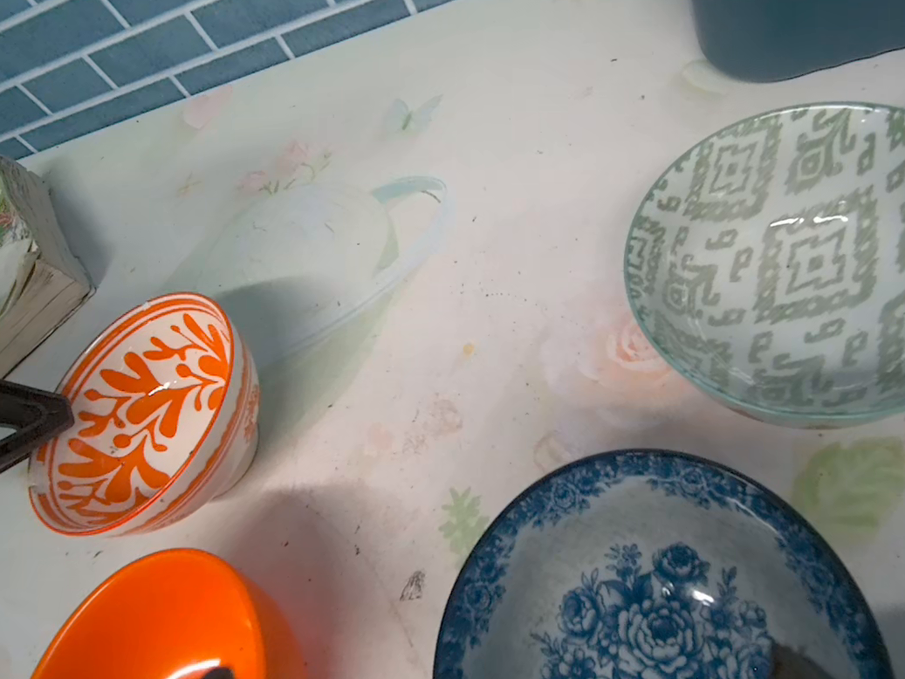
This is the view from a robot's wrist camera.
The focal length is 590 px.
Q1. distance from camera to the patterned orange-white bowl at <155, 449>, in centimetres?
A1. 29.6 cm.

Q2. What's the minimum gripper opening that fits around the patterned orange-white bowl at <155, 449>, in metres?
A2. 0.117 m.

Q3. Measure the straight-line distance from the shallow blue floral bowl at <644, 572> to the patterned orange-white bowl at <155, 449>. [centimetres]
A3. 24.2 cm.

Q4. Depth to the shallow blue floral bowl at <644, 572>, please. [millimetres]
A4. 204 mm.

